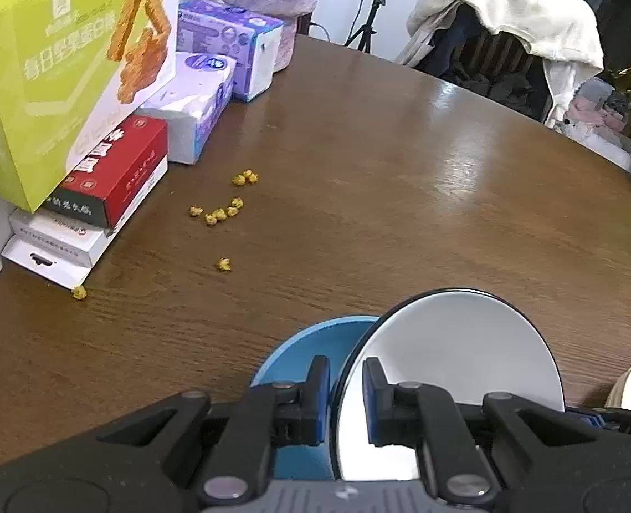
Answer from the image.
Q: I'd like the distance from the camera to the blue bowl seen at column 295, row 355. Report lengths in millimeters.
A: That's 236 millimeters.
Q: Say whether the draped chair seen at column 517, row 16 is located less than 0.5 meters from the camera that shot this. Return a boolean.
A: False
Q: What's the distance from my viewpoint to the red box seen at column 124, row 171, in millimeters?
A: The red box seen at column 124, row 171 sits about 305 millimeters away.
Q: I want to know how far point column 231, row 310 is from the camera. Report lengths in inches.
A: The depth is 12.7 inches.
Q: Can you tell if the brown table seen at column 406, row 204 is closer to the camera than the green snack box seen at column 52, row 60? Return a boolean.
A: False
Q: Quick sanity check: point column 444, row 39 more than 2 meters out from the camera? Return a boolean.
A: False
